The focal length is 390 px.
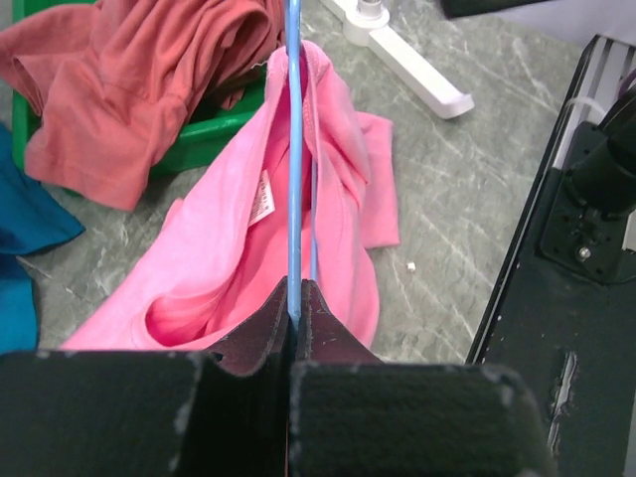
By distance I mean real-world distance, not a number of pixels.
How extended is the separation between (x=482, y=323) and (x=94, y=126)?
13.84 inches

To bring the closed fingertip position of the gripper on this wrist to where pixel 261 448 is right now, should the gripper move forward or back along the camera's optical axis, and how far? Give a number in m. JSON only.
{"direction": "back", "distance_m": 0.085}

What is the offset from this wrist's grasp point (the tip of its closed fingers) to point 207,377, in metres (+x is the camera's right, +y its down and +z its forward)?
(-0.005, -0.004, -0.111)

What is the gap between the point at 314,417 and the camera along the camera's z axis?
0.100ft

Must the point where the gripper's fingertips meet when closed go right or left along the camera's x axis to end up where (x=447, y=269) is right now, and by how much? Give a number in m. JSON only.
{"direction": "right", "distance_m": 0.124}

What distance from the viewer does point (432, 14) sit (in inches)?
21.18

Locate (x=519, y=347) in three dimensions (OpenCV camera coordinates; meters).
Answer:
(0.168, 0.088, 0.319)

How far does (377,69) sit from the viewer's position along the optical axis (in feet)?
1.56

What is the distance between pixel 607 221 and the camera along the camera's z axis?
37.0 centimetres

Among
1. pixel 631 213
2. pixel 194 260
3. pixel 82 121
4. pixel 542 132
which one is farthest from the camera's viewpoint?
pixel 542 132

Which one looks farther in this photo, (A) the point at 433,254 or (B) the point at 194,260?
(A) the point at 433,254

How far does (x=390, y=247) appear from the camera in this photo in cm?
35.8

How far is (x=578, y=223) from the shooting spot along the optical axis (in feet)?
1.21

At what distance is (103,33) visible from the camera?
13.35 inches

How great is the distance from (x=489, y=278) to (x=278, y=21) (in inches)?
11.68

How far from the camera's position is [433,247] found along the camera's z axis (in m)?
0.36

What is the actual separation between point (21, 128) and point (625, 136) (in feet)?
1.61

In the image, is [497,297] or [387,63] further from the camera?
[387,63]

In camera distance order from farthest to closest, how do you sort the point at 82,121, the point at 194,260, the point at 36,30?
the point at 36,30
the point at 82,121
the point at 194,260

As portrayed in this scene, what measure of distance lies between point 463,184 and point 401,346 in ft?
0.61

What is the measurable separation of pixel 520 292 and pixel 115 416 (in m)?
0.37

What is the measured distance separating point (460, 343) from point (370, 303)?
0.09m

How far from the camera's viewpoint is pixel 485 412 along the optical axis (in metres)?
0.03

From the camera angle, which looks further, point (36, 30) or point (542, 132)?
point (542, 132)

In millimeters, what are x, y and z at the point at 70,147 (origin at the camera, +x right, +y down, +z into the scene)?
(-192, -73, 300)

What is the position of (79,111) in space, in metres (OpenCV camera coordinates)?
(-0.183, -0.099, 0.296)

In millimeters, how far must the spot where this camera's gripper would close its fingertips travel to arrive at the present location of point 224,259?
118
